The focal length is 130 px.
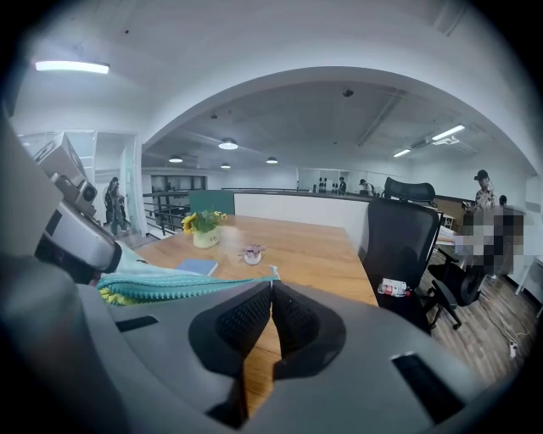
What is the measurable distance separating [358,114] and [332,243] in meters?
4.195

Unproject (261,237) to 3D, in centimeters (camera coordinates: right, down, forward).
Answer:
(-5.6, 11.3, 69.1)

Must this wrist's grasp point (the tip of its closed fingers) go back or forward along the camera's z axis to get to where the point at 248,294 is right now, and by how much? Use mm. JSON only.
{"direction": "back", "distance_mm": 26}

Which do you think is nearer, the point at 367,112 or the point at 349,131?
the point at 367,112

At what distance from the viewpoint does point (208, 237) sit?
558 millimetres

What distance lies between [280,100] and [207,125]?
221.2 cm

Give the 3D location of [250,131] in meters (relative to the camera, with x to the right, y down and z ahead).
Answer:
(-0.705, -2.844, 3.774)

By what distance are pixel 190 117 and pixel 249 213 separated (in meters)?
1.838

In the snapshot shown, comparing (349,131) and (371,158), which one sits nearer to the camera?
(349,131)

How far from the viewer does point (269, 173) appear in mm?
5701

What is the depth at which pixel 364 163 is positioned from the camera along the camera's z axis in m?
4.579

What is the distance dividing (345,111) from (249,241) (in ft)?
13.584

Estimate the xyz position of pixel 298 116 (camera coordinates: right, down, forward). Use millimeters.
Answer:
(741, -2842, 3031)

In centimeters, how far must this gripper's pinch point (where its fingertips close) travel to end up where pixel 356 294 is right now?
35.8

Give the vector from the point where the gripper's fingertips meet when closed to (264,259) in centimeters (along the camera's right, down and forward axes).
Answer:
(-2.3, 11.5, 38.1)

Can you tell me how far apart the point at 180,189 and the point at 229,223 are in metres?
5.552

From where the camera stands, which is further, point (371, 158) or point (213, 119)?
point (371, 158)

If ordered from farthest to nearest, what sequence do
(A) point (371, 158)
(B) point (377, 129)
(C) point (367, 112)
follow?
(A) point (371, 158) > (B) point (377, 129) > (C) point (367, 112)

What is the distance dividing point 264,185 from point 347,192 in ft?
12.674

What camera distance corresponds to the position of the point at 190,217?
0.532m

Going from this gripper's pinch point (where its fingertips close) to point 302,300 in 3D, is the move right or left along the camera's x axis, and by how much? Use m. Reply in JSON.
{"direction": "right", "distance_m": 0.026}

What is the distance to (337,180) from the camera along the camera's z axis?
5.550 meters

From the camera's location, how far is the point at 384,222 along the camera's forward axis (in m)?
0.677

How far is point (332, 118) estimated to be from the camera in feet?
9.743

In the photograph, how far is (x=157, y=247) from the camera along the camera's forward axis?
504 mm

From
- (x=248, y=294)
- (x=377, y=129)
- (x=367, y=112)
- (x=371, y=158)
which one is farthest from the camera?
(x=371, y=158)

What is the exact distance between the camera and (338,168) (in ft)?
17.068
